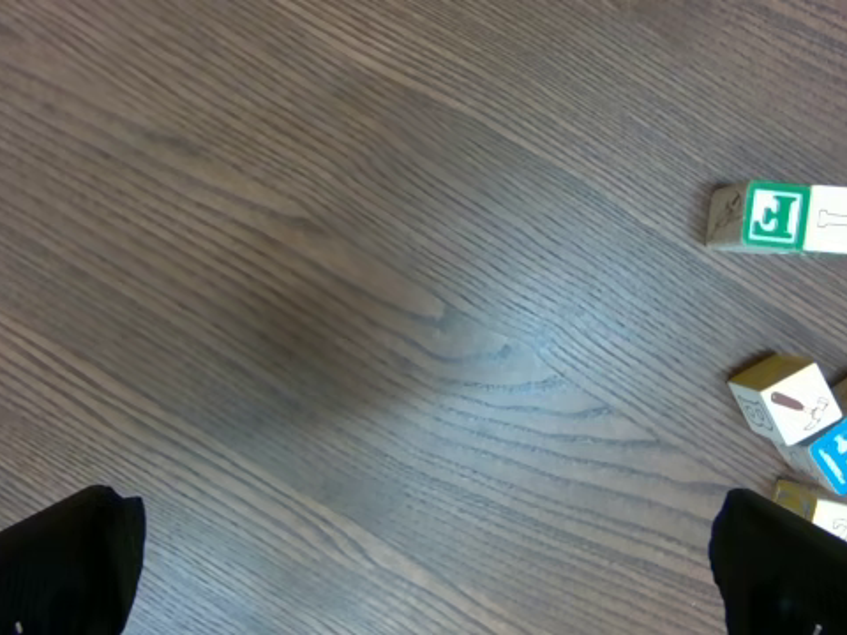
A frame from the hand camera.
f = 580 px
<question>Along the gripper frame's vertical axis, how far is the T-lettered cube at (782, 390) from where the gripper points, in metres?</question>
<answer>down: 0.077 metres</answer>
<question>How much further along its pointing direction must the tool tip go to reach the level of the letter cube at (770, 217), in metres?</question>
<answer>about 0.187 metres</answer>
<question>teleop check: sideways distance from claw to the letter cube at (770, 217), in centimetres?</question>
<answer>right: 16.8 centimetres</answer>
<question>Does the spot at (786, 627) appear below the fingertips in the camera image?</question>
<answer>yes</answer>
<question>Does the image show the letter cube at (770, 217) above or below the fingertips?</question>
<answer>above</answer>
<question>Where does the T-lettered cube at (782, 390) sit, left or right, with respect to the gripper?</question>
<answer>right</answer>
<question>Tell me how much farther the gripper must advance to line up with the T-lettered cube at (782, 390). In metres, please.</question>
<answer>about 0.157 metres</answer>
